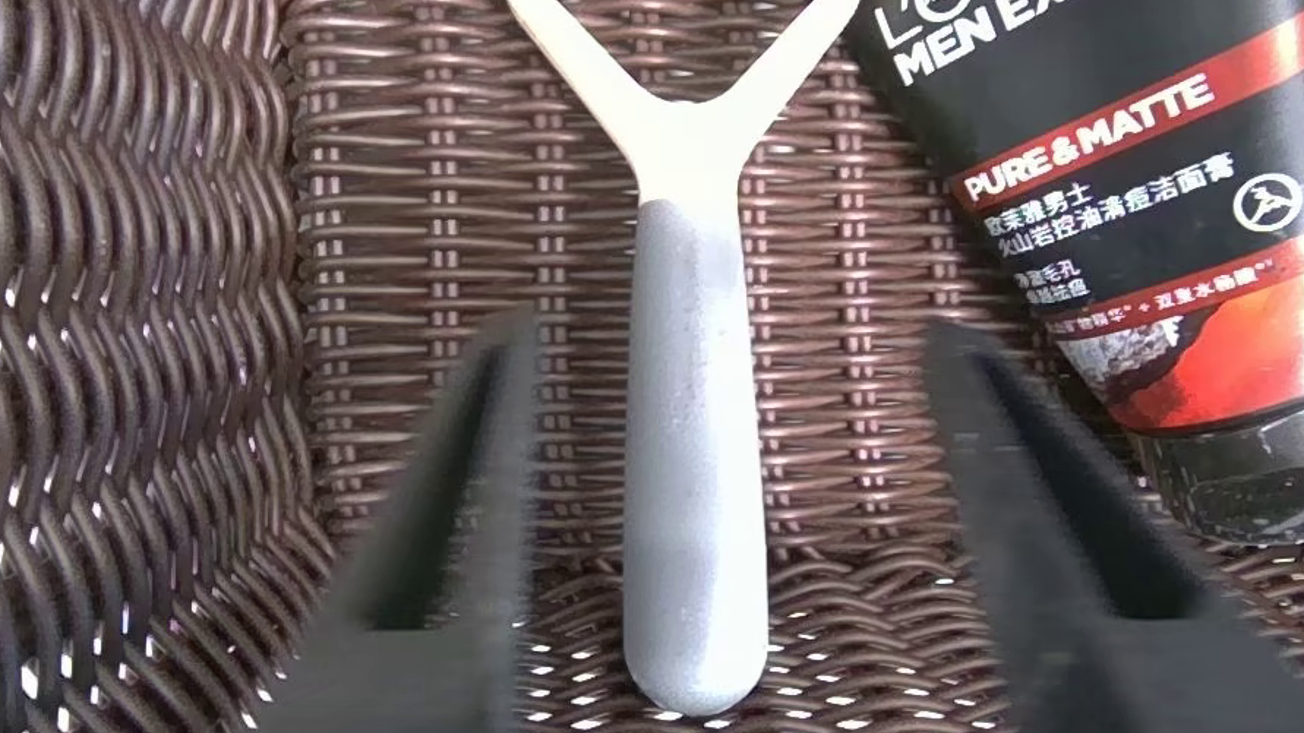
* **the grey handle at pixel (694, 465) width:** 20 mm
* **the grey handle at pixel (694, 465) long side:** 79 mm
